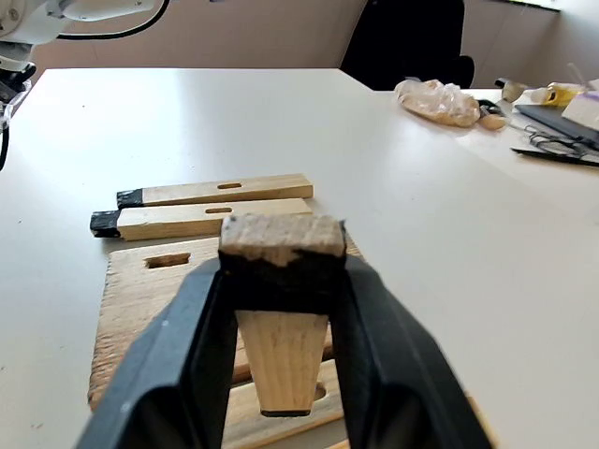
1. Would the crossbar seen at (281, 351) be farther from the viewpoint than point (385, 147)?
No
2. Quick one: depth of point (312, 361)?
It's about 10.1 cm away.
3. What distance separates point (162, 161) from the camera?
41.9 cm.
4. Find which of point (552, 150) and point (79, 167) lies farther from the camera.
Point (552, 150).
5. Is it the case that point (260, 394) lies farther from the camera than point (184, 177)?
No
6. How long would a straight line from point (260, 394) to point (162, 161) be?
I'd say 39.5 cm.
